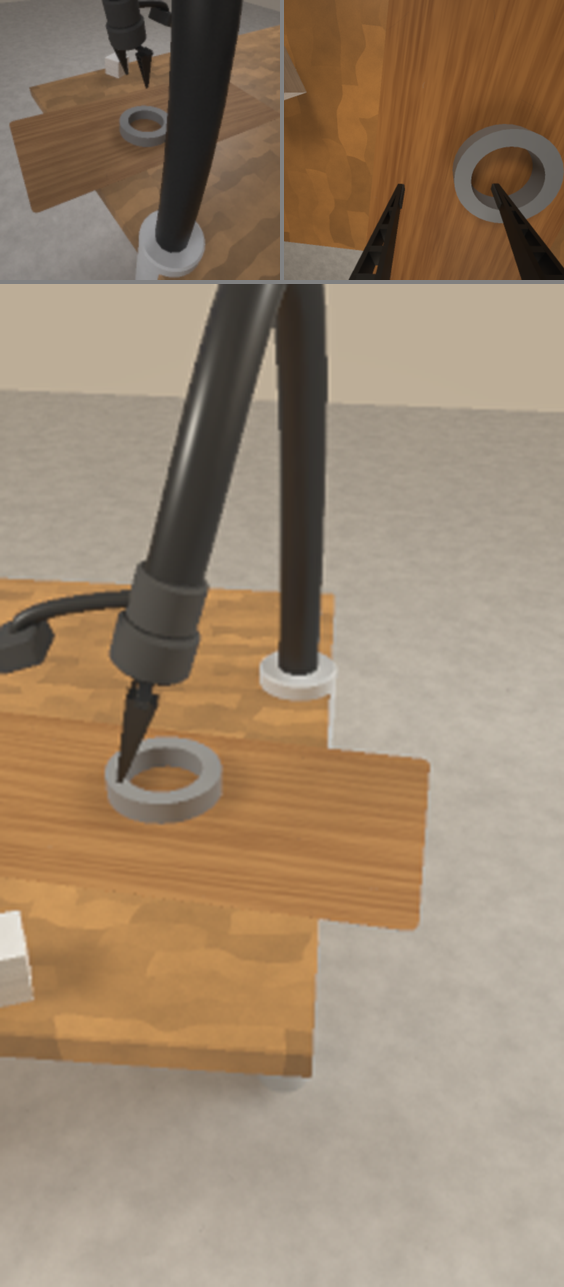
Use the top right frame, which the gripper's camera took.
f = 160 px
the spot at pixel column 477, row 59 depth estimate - 16.3 cm
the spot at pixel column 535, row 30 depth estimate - 15.1 cm
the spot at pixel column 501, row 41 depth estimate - 15.6 cm
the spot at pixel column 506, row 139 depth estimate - 15.9 cm
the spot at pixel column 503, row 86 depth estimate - 16.7 cm
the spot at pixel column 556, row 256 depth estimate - 22.4 cm
